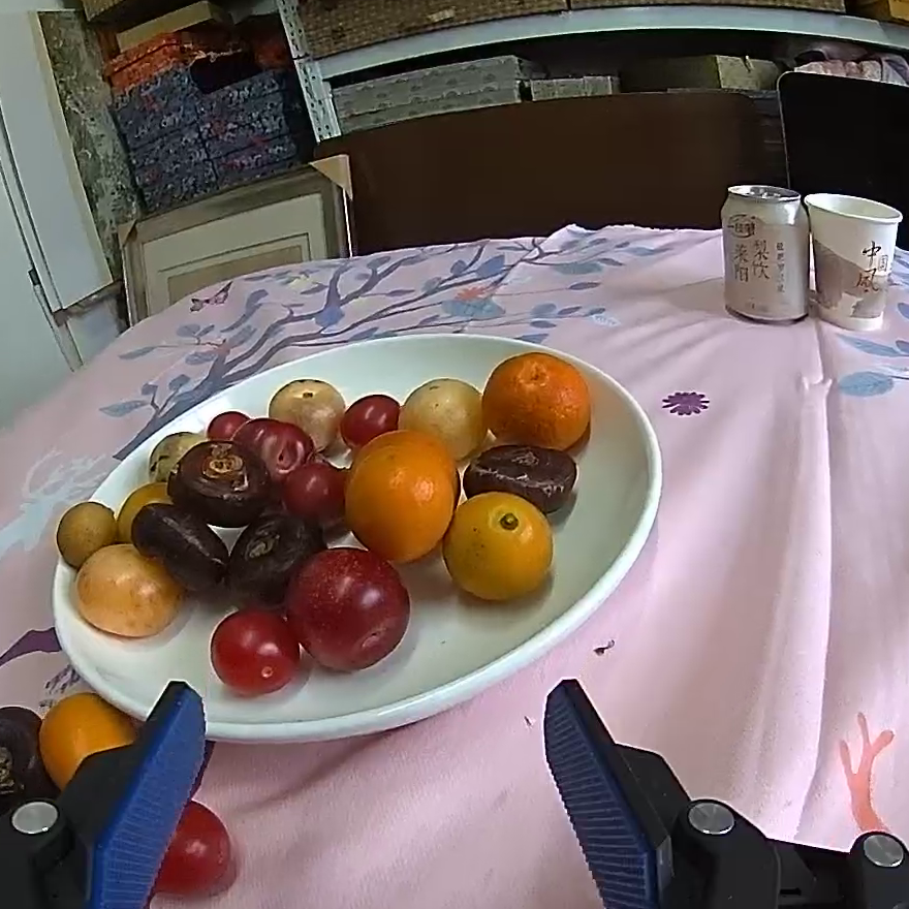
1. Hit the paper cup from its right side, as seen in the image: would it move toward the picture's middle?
Yes.
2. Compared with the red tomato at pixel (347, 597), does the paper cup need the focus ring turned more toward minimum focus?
No.
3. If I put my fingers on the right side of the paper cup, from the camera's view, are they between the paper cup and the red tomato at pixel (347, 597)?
No.
